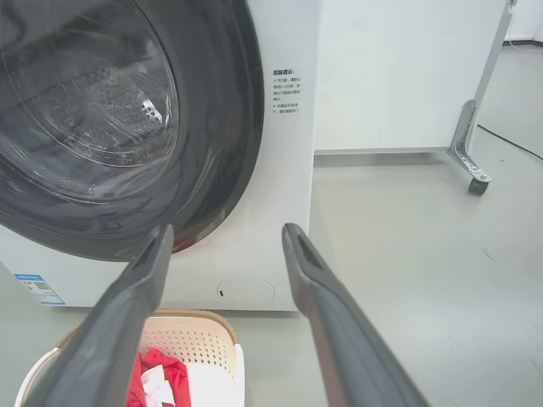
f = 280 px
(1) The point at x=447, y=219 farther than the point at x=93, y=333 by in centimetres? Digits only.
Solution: 77.2
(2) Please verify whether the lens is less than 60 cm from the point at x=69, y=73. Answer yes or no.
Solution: yes
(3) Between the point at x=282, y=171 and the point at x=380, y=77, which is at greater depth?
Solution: point at x=380, y=77
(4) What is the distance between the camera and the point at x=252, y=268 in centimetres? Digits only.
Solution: 47.6
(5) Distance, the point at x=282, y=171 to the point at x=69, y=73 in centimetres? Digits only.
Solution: 30.4
